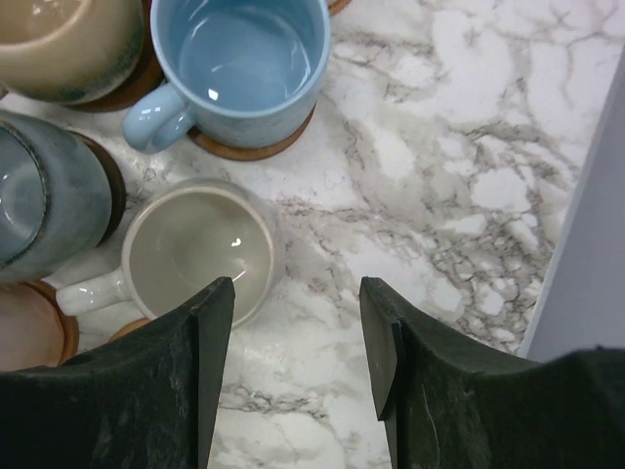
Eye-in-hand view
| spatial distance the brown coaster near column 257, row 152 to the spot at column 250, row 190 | 3 cm. |
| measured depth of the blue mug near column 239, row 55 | 27 cm. |
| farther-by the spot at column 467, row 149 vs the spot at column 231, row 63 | 5 cm. |
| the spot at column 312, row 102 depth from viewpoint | 24 cm. |
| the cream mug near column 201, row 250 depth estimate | 28 cm. |
